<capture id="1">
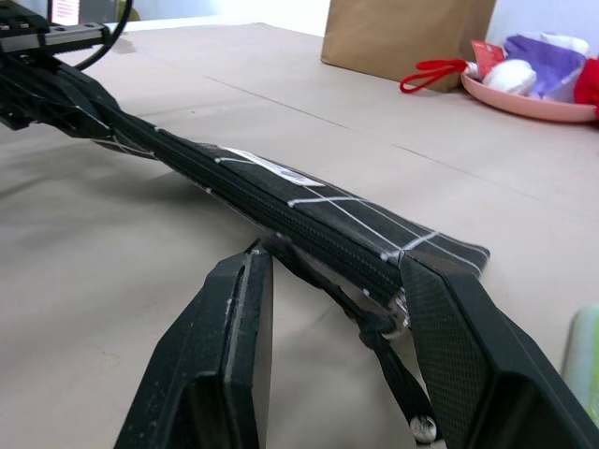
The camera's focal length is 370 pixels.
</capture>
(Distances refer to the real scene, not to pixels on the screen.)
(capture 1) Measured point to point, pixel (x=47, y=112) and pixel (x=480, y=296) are 22.8cm apart.
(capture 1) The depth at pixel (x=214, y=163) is 16.4cm.
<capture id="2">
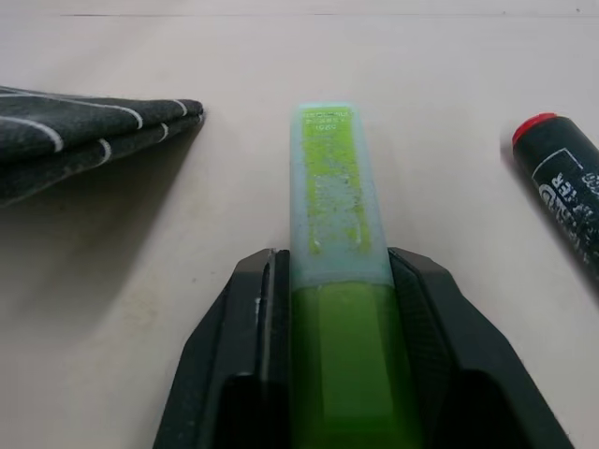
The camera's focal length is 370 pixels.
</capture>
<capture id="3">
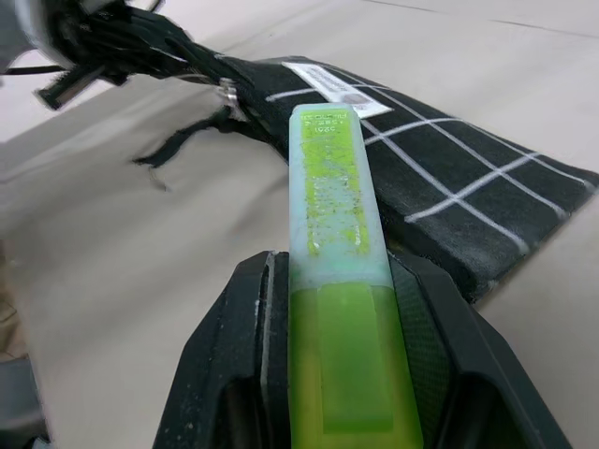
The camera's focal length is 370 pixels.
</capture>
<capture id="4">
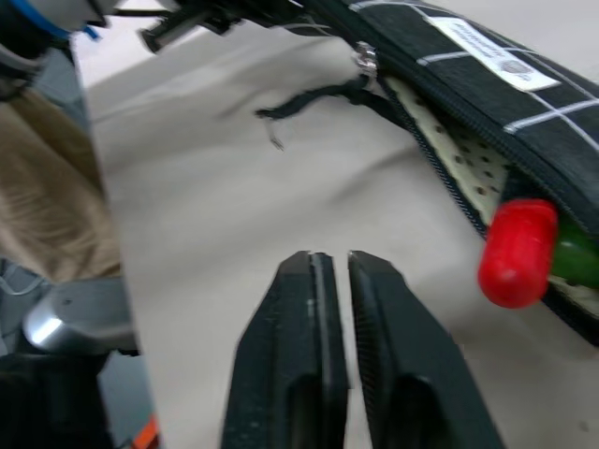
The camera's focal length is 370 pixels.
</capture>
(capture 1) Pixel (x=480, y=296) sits 7.0cm from the camera.
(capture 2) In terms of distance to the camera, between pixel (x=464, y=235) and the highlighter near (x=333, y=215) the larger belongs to pixel (x=464, y=235).
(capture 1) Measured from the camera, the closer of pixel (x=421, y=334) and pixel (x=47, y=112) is pixel (x=421, y=334).
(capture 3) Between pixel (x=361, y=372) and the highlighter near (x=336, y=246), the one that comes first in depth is pixel (x=361, y=372).
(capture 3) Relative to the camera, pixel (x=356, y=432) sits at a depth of 6.4cm.
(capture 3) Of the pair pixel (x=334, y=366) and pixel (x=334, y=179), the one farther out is pixel (x=334, y=179).
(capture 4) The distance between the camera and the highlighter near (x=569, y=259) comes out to 10.8cm.
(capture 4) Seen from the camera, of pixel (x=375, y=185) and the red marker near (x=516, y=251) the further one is pixel (x=375, y=185).
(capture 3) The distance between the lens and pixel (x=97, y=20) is 21.6cm.
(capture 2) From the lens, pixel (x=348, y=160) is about 10.6cm away.
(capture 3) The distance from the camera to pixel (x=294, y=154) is 11.6cm.
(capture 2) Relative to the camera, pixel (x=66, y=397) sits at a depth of 8.7cm.
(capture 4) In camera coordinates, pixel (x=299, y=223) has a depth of 20.1cm.
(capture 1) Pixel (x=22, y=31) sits 19.6cm from the camera.
